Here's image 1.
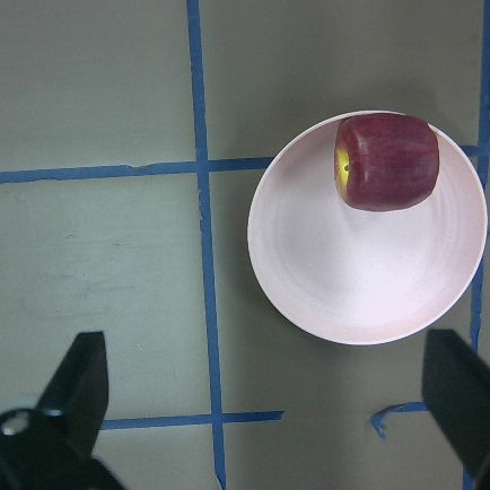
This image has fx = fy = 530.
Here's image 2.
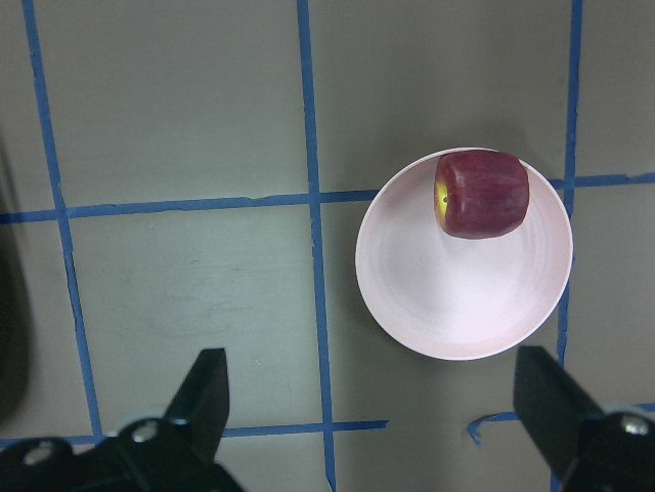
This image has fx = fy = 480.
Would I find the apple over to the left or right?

right

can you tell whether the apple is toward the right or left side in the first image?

right

